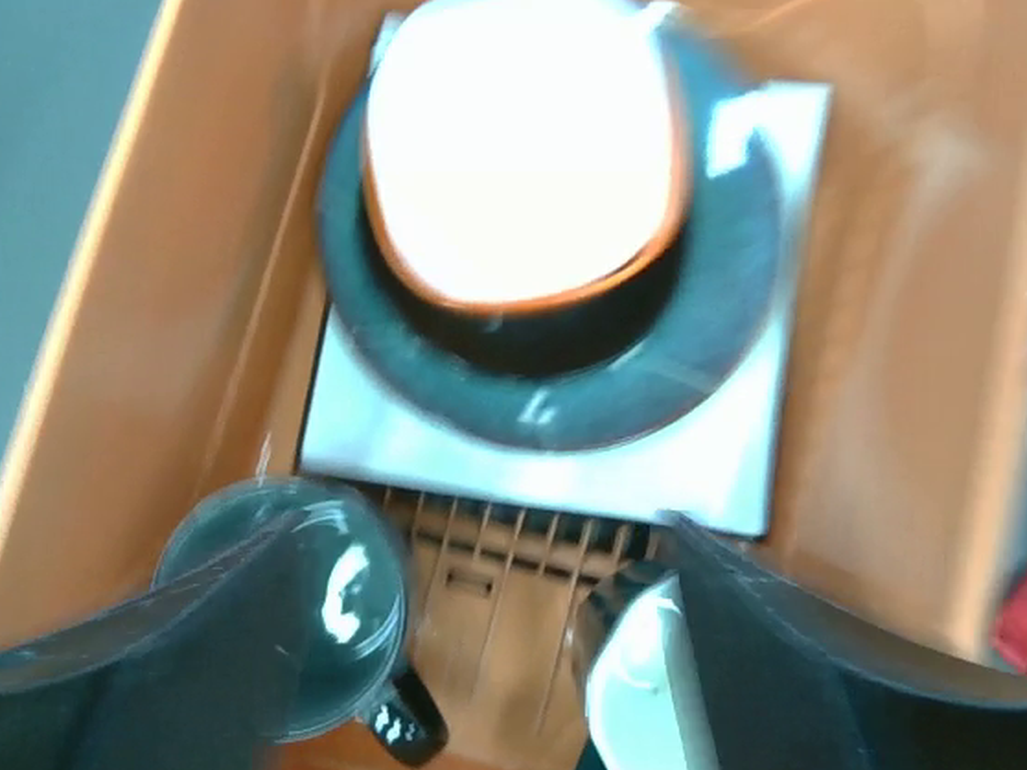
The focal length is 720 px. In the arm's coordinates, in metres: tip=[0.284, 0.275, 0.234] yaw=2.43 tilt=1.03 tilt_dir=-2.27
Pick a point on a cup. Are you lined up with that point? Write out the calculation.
Cup: at (357, 675)
Spot straight below the gripper: (497, 534)
Error right in the image: about -0.047 m
Error up in the image: about -0.050 m
Image right, in the arm's axes = (cos(yaw), sin(yaw)) = (cos(2.43), sin(2.43)) = (-0.757, 0.653)
Image up, in the arm's axes = (-sin(yaw), cos(yaw)) = (-0.653, -0.757)
Move = error right * image right + error up * image up = -0.047 * (-0.757, 0.653) + (-0.050) * (-0.653, -0.757) = (0.068, 0.007) m
New position = tip + move = (0.284, 0.275) + (0.068, 0.007) = (0.352, 0.282) m
Length of the move = sqrt(0.068^2 + 0.007^2) = 0.068 m
Lined up (within 0.02 m)? 0.068 >= 0.02, so no
